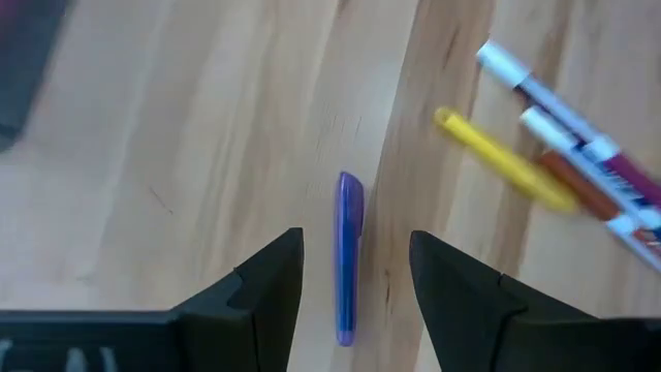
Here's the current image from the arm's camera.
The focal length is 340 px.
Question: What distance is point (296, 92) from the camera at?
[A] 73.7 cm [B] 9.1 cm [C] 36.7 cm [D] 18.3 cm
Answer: [D] 18.3 cm

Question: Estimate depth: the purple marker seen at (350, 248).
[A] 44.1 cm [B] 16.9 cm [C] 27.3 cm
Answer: [B] 16.9 cm

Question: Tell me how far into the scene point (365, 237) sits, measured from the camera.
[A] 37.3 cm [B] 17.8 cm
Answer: [B] 17.8 cm

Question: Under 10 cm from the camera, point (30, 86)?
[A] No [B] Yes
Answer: [A] No

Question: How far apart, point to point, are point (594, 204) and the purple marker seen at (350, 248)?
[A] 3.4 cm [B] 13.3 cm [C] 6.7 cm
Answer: [B] 13.3 cm

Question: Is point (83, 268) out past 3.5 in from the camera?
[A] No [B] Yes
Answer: [B] Yes

